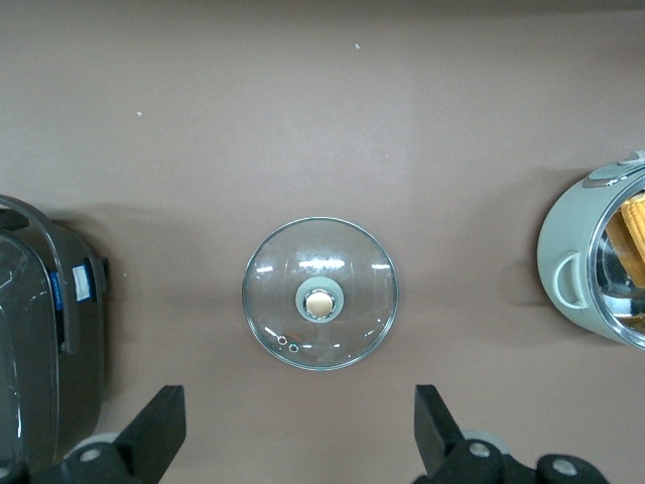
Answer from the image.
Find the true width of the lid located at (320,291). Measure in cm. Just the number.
23.7
